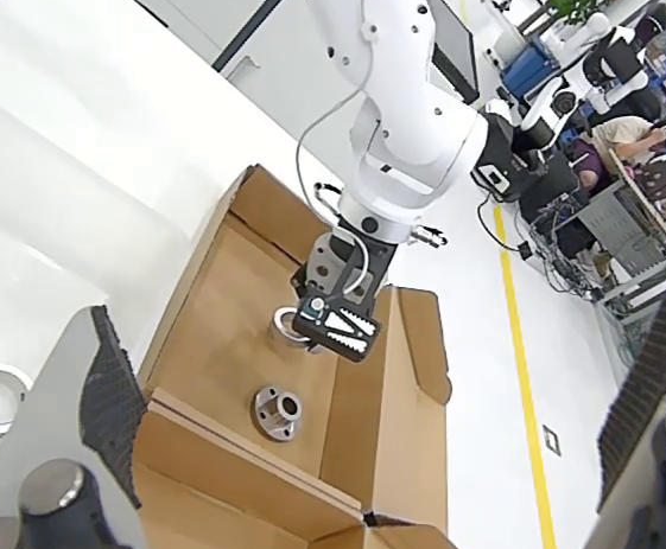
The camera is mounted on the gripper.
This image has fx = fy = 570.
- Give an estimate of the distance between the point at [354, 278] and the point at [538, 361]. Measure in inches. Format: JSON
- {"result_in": 104.3}
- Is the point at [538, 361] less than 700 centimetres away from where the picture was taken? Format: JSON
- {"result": true}
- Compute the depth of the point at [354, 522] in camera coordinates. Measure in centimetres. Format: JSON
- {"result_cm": 48.1}
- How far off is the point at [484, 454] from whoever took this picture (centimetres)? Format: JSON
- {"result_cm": 211.1}
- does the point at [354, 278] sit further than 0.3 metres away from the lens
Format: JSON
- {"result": true}
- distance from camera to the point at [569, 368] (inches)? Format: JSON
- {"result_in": 124.4}
